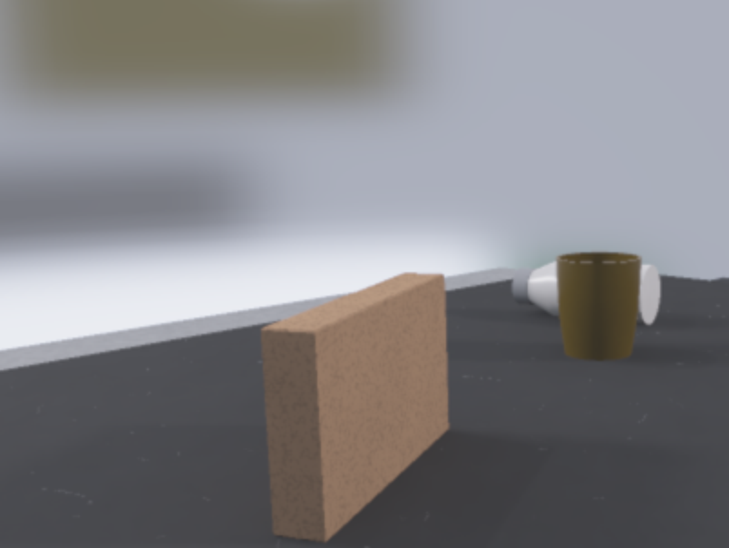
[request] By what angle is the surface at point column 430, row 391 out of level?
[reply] 90 degrees
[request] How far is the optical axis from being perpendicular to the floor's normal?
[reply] 9 degrees
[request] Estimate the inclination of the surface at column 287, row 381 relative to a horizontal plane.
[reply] 90 degrees
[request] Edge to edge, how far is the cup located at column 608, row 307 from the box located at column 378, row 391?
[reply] 15.9 cm
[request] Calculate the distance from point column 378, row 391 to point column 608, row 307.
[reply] 24.9 cm
